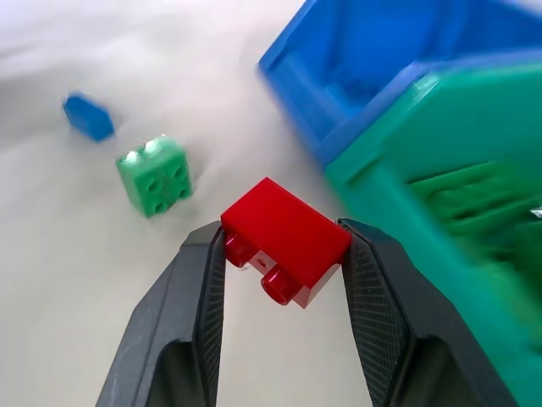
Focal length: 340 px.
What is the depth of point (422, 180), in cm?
19.3
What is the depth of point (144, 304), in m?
0.065
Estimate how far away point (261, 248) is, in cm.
9.0
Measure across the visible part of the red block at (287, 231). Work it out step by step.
True size ≈ 2.4 cm
Edge pixels: (257, 269), (309, 205)
Apparent size = √((309 − 257)² + (269 − 205)²) = 82 px
